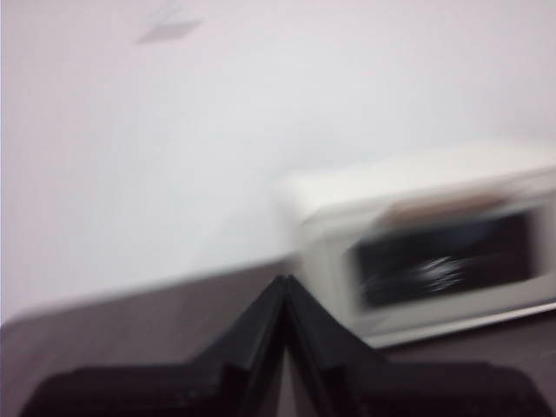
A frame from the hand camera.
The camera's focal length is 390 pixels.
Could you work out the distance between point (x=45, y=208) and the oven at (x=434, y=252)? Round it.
64 centimeters
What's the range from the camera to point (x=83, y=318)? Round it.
69 centimeters
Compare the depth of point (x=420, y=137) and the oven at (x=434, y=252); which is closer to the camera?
The oven at (x=434, y=252)
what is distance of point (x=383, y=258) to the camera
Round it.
43 centimeters
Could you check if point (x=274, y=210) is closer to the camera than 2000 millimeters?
Yes
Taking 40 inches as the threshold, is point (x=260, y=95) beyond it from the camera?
No
